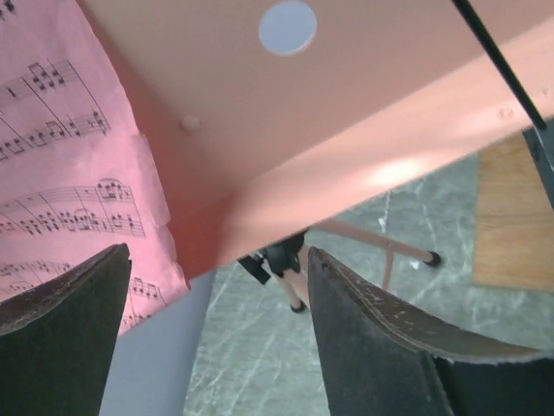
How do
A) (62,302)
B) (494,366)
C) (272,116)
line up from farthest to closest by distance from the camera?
(272,116)
(62,302)
(494,366)

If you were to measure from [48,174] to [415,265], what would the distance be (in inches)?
20.27

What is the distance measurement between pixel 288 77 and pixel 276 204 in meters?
0.057

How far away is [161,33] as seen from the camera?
13.3 cm

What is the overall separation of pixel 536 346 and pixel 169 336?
479mm

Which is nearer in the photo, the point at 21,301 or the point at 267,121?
the point at 21,301

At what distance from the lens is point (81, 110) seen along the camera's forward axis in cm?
14.8

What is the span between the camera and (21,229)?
200 mm

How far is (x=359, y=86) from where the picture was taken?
0.545 ft

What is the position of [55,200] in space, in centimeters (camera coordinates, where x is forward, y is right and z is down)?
(18.4, -10.2, -0.4)

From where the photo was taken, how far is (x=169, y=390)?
637 millimetres

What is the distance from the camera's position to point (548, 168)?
27.4cm

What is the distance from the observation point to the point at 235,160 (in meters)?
0.188

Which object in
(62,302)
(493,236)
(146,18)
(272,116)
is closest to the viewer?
(62,302)

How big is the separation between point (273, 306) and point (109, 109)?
0.540 metres

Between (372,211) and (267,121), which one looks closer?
(267,121)

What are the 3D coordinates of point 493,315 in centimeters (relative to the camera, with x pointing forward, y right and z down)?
(52.3, 25.6, 12.8)

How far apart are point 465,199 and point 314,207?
48.5 centimetres

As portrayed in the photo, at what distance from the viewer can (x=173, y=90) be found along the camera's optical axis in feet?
0.499

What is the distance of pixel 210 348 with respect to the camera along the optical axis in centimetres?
66.3

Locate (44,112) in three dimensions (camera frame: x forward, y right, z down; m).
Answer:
(0.147, -0.087, -0.036)

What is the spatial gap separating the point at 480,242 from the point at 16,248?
20.63 inches
